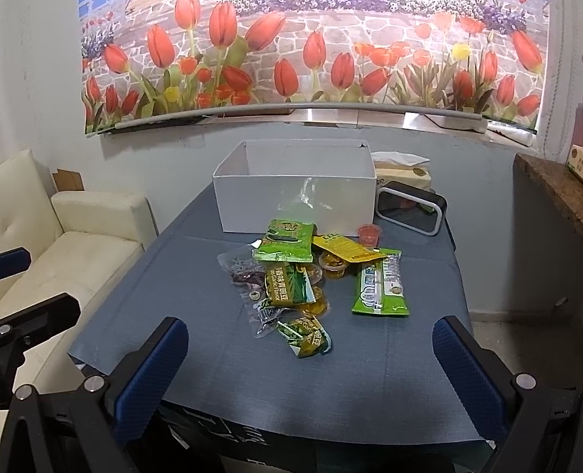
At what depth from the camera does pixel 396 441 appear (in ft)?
0.801

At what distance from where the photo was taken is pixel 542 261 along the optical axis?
2.558 ft

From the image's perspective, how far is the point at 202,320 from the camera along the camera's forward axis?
15.60 inches

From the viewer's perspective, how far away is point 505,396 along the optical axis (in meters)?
0.056

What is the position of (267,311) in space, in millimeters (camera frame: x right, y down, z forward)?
(-33, 102, 393)

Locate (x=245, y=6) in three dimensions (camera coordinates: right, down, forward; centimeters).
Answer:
(-12.4, -56.8, 56.0)

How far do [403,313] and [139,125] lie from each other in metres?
0.910

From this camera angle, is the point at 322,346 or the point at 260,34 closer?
the point at 322,346

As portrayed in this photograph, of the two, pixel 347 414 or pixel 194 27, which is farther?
pixel 194 27

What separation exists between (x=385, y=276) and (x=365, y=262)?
0.045m

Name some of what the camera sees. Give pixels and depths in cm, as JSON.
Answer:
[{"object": "blue-grey table", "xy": [385, 373], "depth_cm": 31.4}, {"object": "tissue box", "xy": [402, 174], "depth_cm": 57.3}, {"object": "white open box", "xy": [293, 196], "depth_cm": 50.4}]

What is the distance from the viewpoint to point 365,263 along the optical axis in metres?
0.451

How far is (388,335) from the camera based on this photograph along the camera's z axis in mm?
358

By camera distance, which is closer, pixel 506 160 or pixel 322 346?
pixel 322 346

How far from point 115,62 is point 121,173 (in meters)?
0.448

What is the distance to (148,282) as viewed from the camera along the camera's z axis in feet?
1.521

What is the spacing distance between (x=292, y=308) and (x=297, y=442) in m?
0.181

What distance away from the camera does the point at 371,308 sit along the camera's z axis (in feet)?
1.252
